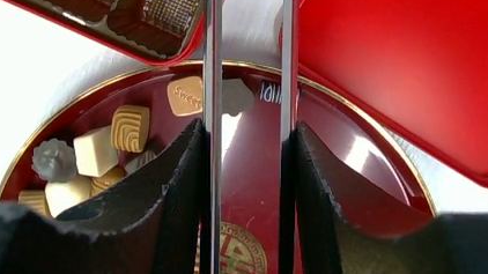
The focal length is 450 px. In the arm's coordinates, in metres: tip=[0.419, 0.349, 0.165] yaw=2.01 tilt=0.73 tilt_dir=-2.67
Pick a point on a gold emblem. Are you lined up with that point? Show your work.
Gold emblem: at (241, 252)
Going straight down, the gripper lands at: (258, 76)
Offset right in the picture ≈ -0.012 m
Offset up in the picture ≈ -0.127 m
Picture right, in the arm's axes = (cos(yaw), sin(yaw)) = (cos(2.01), sin(2.01)) = (-0.425, 0.905)
Picture up, in the arm's axes = (-sin(yaw), cos(yaw)) = (-0.905, -0.425)
Move = offset right × picture right + offset up × picture up = -0.012 × (-0.425, 0.905) + (-0.127) × (-0.905, -0.425) = (0.120, 0.043) m
Target = tip + move = (0.419, 0.349) + (0.120, 0.043) = (0.539, 0.392) m
Distance to move = √(0.120² + 0.043²) = 0.127 m
Lined up (within 0.02 m)? 0.127 ≥ 0.02, so no
